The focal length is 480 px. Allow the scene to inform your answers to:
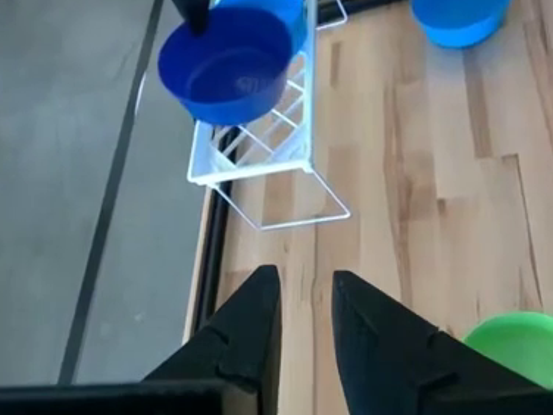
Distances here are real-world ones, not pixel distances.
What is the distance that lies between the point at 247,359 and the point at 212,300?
0.548 meters

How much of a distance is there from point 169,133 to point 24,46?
165.1 cm

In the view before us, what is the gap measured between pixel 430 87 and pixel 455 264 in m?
0.235

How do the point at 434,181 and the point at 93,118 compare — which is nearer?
the point at 434,181

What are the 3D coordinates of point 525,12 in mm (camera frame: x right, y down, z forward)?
(309, -242, 593)

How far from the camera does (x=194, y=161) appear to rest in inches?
19.76

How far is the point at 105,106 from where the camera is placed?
2.336 m

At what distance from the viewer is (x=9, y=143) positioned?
2560 mm

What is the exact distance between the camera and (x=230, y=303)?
8.5cm

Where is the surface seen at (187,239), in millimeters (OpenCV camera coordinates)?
(-326, 115, 1735)

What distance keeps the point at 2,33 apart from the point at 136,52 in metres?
1.438

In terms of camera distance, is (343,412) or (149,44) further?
(149,44)

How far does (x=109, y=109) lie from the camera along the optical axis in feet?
7.560

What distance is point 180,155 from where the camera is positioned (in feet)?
6.393

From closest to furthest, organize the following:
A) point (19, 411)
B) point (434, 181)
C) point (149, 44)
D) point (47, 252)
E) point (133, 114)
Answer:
1. point (19, 411)
2. point (434, 181)
3. point (47, 252)
4. point (133, 114)
5. point (149, 44)

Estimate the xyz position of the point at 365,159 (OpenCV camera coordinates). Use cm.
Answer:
(11.1, -6.0, 60.0)

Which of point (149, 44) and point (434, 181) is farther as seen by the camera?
point (149, 44)

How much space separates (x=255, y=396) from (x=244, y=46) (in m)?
0.433

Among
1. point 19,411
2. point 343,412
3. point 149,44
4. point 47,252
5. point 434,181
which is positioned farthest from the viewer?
point 149,44

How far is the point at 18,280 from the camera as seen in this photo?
6.737ft

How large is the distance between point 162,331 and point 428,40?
1.309m

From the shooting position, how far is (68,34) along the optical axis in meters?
2.805

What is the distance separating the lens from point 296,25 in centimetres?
50.2
